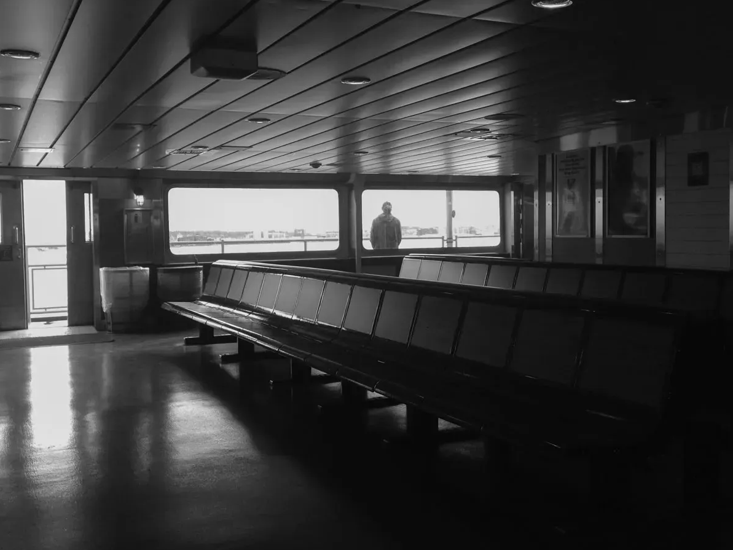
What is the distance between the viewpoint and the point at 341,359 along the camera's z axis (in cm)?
537

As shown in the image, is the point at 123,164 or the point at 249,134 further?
the point at 123,164

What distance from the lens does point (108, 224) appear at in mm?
12474

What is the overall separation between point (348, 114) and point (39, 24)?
3583 millimetres

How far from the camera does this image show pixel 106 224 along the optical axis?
12451mm

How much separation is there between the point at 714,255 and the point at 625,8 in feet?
15.5

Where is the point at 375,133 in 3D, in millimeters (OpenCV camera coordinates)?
(110, -1674, 8559)

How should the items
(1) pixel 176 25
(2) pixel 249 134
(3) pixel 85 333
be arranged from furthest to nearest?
1. (3) pixel 85 333
2. (2) pixel 249 134
3. (1) pixel 176 25

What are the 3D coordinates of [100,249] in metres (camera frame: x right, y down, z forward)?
(-4.46, -0.44, 12.39)

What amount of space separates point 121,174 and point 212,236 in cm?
203

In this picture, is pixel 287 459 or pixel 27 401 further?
pixel 27 401

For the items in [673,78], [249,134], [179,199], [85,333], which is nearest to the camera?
[673,78]

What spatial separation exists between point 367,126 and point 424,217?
8.57 m

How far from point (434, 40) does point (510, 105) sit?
2582mm

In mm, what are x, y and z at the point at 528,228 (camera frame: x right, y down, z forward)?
(3802, -1099, 17011)

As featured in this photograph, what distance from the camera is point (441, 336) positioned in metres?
5.04

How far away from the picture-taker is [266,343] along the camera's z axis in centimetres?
652

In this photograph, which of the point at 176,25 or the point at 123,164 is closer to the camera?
the point at 176,25

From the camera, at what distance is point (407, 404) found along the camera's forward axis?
428cm

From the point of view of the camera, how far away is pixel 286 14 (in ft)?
12.9

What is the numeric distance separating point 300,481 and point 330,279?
3.00 m

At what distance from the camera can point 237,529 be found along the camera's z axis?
3557mm

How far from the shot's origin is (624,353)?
3.60 m
